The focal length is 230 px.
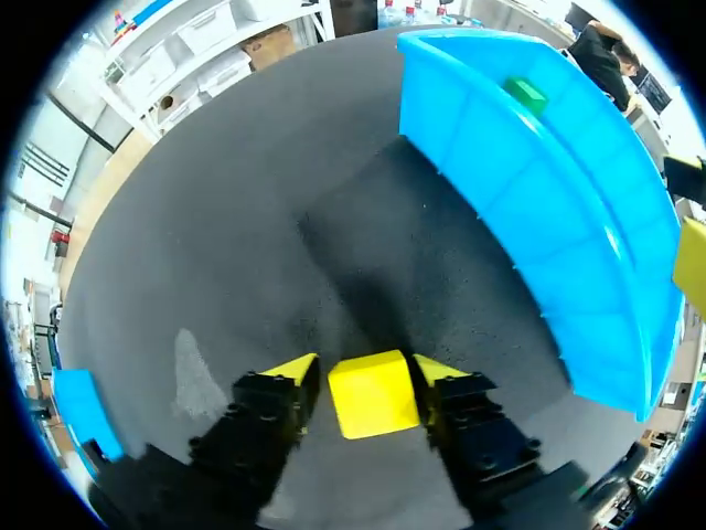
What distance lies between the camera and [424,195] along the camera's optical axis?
0.415ft

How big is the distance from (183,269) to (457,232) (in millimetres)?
177

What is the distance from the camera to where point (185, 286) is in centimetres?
12.2

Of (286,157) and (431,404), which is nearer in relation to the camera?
(431,404)

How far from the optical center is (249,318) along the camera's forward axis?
117 millimetres

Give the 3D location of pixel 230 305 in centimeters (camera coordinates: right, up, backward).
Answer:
(-7.8, -2.1, -11.9)

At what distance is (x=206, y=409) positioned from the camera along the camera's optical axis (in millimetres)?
107

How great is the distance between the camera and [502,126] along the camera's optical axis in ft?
0.202

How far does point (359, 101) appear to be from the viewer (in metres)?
0.143

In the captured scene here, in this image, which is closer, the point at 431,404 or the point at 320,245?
the point at 431,404

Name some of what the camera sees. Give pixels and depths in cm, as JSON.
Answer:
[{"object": "small bright yellow cube", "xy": [374, 395], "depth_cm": 8.0}]

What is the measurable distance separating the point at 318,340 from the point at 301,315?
0.016 metres

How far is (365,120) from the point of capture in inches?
5.45

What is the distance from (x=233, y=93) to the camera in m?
0.155

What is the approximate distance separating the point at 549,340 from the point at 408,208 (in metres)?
0.123

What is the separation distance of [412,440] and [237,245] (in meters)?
0.151

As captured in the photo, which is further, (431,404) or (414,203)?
(414,203)

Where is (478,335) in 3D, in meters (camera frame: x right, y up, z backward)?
(0.062, -0.035, -0.111)
